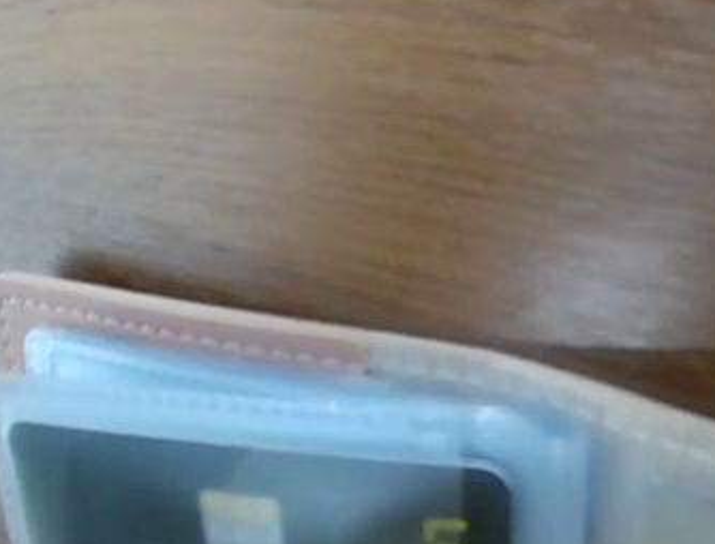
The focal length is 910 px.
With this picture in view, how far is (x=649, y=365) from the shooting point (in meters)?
0.07

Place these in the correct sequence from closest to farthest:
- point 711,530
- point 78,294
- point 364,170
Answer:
point 711,530 → point 364,170 → point 78,294

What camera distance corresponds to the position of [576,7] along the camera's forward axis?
0.07 meters

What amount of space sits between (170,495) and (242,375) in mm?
14

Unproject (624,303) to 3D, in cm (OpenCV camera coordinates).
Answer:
(2.2, 0.3, 7.3)

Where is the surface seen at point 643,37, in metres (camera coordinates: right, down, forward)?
(0.022, -0.019, 0.067)

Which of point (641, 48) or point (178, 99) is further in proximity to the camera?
point (178, 99)

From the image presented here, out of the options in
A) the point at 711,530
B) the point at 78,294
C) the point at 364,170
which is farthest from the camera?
the point at 78,294

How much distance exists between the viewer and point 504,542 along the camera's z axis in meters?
0.07

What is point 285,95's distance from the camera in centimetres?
8.7

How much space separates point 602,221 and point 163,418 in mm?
45

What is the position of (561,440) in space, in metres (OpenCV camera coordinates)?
(0.016, 0.014, 0.071)

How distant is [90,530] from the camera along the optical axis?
0.298ft

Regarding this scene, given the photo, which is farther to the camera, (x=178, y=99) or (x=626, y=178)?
(x=178, y=99)

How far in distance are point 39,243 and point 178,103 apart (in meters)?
0.03

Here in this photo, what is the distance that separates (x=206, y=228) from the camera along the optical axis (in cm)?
9.7

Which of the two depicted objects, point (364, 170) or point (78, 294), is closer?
point (364, 170)

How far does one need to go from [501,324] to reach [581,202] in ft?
0.04

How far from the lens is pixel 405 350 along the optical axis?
0.09m

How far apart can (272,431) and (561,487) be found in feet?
0.09

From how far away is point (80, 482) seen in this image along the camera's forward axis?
0.09 m

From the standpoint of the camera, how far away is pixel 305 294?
0.09 m
